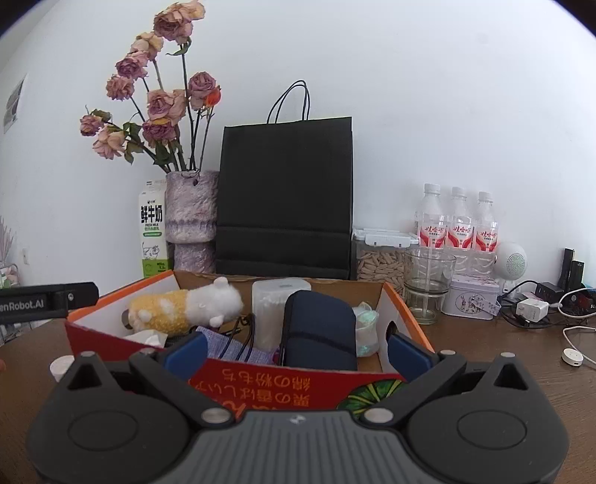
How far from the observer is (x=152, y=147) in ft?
1.730

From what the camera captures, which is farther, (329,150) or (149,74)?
(149,74)

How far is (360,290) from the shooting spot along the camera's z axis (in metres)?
0.377

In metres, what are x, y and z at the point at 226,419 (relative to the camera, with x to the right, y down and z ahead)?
(-0.016, 0.033, 0.054)

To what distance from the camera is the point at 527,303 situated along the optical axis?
1.263ft

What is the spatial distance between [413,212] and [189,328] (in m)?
0.472

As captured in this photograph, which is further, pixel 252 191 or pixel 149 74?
pixel 149 74

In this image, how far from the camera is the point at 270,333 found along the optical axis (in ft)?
0.934

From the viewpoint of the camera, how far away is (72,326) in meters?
0.189

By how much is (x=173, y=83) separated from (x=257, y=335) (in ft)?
2.349

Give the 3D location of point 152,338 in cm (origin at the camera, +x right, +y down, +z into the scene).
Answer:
(-15.0, 7.1, 24.9)

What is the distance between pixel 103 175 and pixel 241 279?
698 mm

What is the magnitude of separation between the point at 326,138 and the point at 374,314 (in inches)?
12.04

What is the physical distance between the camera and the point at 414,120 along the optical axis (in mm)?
483

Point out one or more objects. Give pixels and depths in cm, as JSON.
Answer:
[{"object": "navy pouch", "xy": [318, 328], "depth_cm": 24.1}, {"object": "black paper bag", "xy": [285, 193], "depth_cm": 47.4}, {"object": "milk carton", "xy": [152, 231], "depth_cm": 56.9}, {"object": "white plastic canister", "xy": [273, 308], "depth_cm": 28.5}, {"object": "yellow-and-white plush toy", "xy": [186, 305], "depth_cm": 30.0}, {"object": "cardboard box", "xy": [283, 386], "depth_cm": 16.8}]

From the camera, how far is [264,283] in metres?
0.314

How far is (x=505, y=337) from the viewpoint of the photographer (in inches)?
13.18
